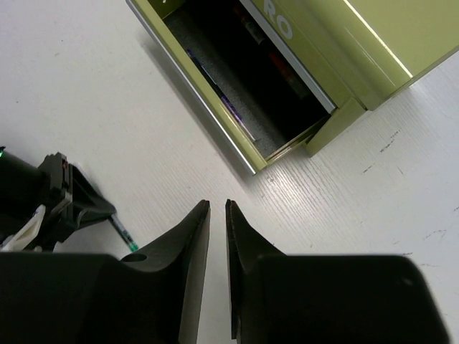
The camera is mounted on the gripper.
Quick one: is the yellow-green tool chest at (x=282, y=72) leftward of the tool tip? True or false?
False.
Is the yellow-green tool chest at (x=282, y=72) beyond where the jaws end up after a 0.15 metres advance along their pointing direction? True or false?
True.
